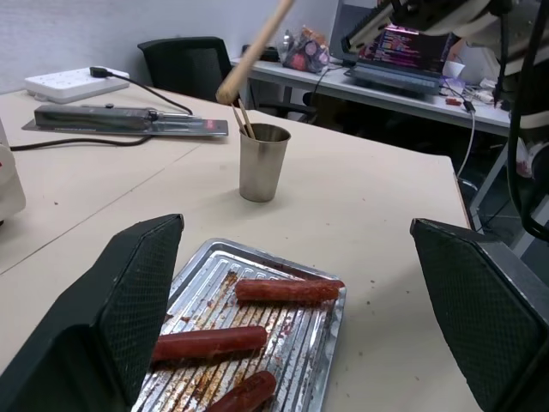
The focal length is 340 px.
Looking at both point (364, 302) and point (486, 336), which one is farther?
point (364, 302)

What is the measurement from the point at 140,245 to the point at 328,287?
0.24 m

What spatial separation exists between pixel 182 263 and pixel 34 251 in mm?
136

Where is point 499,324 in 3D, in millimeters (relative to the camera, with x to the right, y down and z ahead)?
(44, 23, 65)

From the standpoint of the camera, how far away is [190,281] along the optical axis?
0.988ft

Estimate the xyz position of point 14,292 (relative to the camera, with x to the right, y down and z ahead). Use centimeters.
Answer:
(-21.1, 6.9, 27.4)

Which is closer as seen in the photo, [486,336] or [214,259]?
[486,336]

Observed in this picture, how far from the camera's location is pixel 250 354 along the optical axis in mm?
244

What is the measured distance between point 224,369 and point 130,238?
0.615ft

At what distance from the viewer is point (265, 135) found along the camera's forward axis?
444 mm

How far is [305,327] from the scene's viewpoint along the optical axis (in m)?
0.28

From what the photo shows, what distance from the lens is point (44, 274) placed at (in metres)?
0.29

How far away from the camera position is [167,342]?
226 mm

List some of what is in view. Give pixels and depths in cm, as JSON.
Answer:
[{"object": "small dull-silver metal cup", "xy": [262, 162], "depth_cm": 40.5}]

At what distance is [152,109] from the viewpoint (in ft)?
1.96

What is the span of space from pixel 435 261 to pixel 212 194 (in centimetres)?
37.5

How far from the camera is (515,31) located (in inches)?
10.02

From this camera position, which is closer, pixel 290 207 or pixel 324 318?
pixel 324 318
